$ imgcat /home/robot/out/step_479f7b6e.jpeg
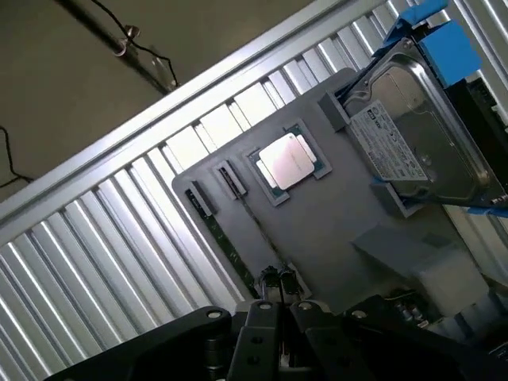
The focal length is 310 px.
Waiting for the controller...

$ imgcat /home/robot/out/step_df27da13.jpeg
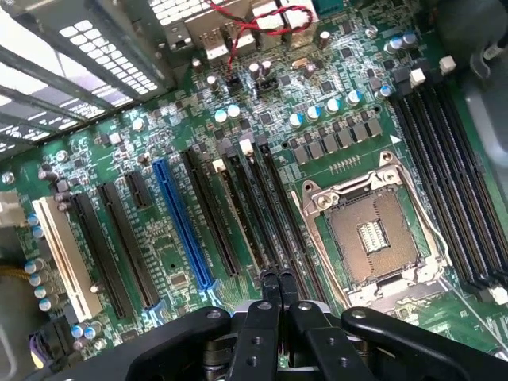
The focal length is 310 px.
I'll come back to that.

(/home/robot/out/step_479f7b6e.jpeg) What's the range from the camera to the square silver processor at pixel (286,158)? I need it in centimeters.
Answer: Roughly 28 centimetres
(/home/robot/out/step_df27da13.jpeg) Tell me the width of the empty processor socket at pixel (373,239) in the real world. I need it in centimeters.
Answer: Roughly 5 centimetres
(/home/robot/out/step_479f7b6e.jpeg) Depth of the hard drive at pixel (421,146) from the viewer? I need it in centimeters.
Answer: Roughly 19 centimetres
